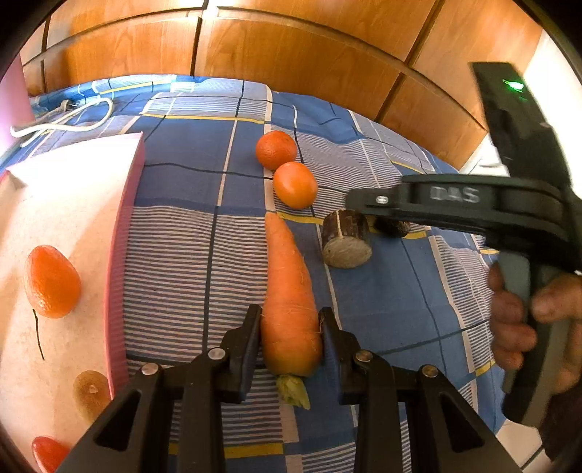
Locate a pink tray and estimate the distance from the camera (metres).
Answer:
(120, 254), 0.099 metres

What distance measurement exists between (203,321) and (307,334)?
5.5cm

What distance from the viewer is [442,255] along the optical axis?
7.81 inches

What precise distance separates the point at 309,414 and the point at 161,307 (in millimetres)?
99

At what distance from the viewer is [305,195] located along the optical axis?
0.165 metres

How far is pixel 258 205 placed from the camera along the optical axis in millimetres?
173

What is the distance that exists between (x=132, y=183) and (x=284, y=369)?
0.508 feet

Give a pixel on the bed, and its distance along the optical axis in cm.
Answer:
(382, 302), 15.2 cm

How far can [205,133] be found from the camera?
0.210 metres

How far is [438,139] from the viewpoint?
1.442 ft

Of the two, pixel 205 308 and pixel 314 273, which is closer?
pixel 205 308

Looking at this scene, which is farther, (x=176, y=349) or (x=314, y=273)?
(x=314, y=273)

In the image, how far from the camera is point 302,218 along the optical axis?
0.179 meters

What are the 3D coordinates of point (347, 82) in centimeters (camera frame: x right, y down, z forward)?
(11.4, -33.2, 33.0)

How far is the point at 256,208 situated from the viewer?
170 millimetres

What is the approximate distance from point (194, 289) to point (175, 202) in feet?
0.241

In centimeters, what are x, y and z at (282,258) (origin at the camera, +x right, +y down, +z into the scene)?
(-0.3, 0.3, 12.7)

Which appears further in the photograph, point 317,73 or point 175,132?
point 317,73

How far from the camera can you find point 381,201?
12.8 centimetres
